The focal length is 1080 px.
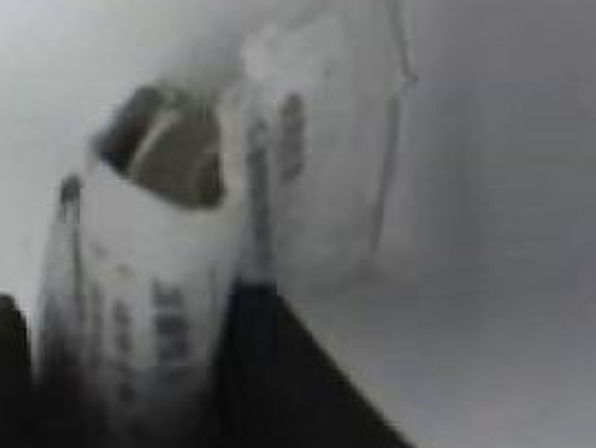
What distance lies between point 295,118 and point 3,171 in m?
0.043

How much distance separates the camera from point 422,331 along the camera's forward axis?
0.477 feet

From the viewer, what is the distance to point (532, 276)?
0.144 metres

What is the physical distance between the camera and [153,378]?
0.102 metres

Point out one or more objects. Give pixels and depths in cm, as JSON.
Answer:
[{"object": "waste paper", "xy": [302, 147], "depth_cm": 11.3}]

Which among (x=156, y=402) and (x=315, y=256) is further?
(x=315, y=256)

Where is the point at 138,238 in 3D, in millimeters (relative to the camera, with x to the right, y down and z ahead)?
(-14, 1, 94)

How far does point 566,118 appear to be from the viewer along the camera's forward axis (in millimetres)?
136

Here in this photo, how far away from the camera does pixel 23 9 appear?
0.125 m

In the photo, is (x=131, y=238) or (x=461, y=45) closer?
(x=131, y=238)

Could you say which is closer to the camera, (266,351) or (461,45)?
(266,351)

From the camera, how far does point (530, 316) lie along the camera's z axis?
5.74 inches

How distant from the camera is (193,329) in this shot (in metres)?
0.100

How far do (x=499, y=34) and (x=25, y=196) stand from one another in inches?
2.38

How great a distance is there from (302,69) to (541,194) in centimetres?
4.4

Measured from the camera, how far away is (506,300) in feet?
0.474

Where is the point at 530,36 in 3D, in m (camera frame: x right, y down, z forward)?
(0.027, -0.022, 0.132)
